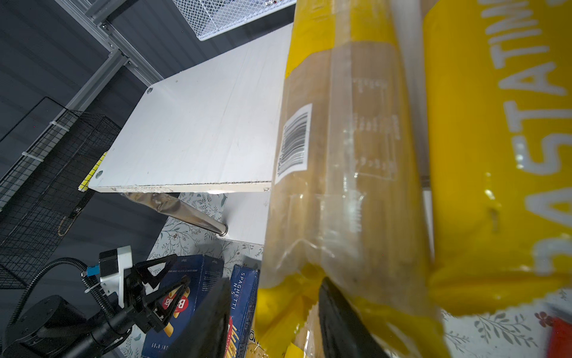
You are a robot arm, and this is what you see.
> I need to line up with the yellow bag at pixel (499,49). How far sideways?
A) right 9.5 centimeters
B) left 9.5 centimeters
A
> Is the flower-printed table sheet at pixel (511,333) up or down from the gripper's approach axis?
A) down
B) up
A
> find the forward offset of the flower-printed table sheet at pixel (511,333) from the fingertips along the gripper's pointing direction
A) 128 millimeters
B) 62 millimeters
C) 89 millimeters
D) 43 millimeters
C
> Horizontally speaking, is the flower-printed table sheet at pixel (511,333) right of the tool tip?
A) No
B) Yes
B
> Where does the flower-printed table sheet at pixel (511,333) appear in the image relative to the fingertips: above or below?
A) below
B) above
A
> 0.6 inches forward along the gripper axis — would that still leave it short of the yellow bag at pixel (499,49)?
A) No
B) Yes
B
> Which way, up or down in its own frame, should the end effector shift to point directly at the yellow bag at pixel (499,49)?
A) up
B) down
A
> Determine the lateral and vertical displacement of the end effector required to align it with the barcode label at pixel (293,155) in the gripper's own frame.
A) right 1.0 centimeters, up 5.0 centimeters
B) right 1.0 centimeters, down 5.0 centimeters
A
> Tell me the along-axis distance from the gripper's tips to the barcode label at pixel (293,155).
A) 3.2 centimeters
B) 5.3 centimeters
A
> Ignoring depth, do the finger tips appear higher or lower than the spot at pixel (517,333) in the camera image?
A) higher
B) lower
A
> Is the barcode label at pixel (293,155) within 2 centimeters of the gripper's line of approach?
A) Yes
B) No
B
